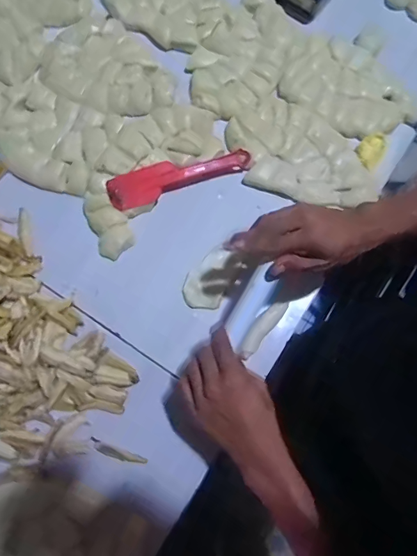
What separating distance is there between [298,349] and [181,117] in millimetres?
361

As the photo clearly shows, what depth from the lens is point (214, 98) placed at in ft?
1.889

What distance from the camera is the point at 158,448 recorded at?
21.36 inches

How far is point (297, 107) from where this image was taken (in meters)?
0.579

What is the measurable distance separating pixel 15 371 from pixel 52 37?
1.606 ft

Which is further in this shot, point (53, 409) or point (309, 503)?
point (53, 409)

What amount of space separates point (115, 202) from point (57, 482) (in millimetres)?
356

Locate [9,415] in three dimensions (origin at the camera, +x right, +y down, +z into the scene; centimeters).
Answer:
(-23.8, 16.5, 47.6)

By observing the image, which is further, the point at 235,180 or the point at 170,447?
the point at 235,180

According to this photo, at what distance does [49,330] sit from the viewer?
50.5cm

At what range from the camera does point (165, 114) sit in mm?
574

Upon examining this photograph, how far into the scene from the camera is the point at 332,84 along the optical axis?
1.925ft

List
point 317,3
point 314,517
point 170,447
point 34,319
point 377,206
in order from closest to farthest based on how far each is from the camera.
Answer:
1. point 314,517
2. point 377,206
3. point 34,319
4. point 170,447
5. point 317,3

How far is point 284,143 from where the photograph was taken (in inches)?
22.28

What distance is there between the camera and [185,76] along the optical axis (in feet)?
1.971

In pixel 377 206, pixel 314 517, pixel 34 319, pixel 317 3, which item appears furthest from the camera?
pixel 317 3

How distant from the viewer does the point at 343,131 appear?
22.98 inches

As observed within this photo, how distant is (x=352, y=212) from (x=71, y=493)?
0.454 metres

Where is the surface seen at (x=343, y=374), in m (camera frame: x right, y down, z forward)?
(0.168, 0.120, 0.492)

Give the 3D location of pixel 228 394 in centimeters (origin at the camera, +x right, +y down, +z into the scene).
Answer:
(1.9, 11.4, 38.7)

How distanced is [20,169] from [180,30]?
1.036 ft

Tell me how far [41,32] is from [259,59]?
33.1 cm

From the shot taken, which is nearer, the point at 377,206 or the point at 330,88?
the point at 377,206
